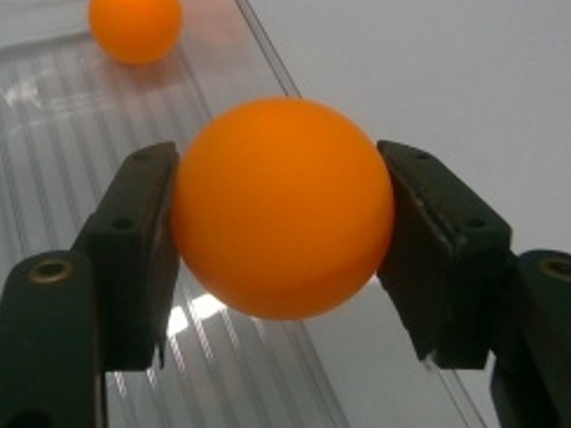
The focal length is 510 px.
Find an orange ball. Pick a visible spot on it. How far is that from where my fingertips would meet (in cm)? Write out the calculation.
Where the fingertips would meet: at (270, 186), depth ≈ 11.4 cm
Orange ball: at (134, 8), depth ≈ 20.5 cm
Ahead = object depth − fingertip depth = 20.5 − 11.4 = 9.1 cm
Right of the fingertips ≈ -4.7 cm
Down from the fingertips ≈ -6.6 cm
Distance = √(ahead² + right² + down²) = √(9.1² + (-4.7)² + (-6.6)²) = 12.2 cm
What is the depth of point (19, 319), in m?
0.061
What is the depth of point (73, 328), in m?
0.060
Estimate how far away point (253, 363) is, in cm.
17.8
